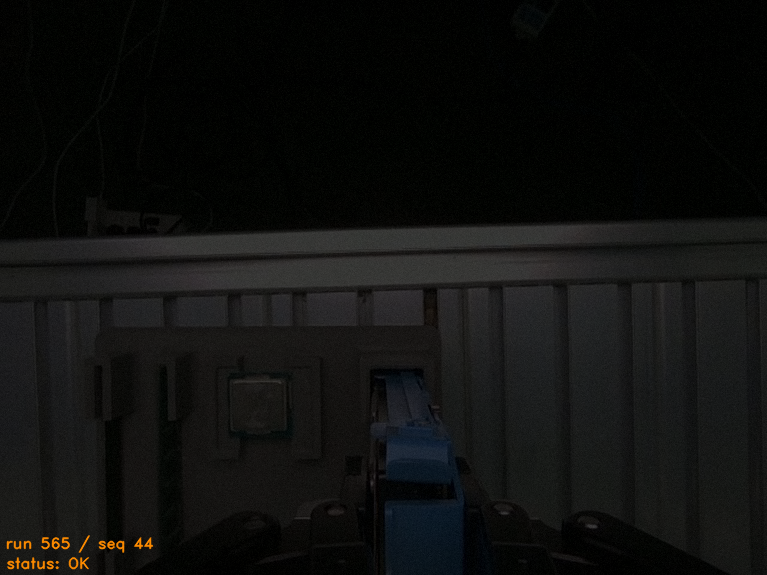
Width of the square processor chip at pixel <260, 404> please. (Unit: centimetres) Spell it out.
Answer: three centimetres
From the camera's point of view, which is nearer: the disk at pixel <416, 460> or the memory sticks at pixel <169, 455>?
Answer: the disk
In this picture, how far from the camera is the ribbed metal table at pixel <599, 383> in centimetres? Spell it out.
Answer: twenty-nine centimetres
